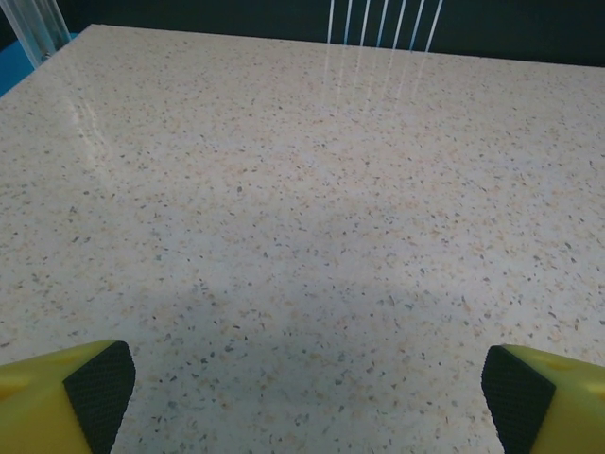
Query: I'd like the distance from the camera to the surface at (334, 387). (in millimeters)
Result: Looks like 166 millimeters.
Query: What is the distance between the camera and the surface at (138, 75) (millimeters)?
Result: About 347 millimeters.
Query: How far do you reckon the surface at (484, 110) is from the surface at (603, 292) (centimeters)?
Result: 19.0 centimeters
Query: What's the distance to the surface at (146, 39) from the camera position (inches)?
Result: Approximately 15.8 inches.
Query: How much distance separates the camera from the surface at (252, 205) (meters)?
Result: I'd say 0.239 meters.
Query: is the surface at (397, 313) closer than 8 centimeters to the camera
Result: No
